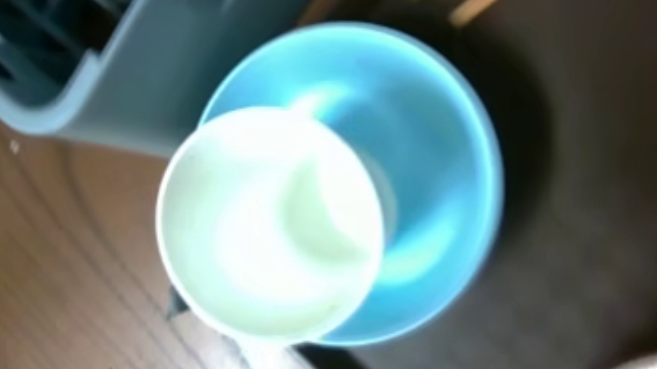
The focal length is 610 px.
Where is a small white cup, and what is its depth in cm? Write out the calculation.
Position in the image: (251, 220)
Edge pixels: (269, 107), (269, 339)
Span in pixels = 339 − 107 = 232 px
True span ≈ 7.5 cm
Depth = focal length × true span ÷ span in pixels = 610 × 7.5 ÷ 232 = 19.7 cm
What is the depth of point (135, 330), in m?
0.316
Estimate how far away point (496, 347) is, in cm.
25.6
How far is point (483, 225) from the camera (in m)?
0.210
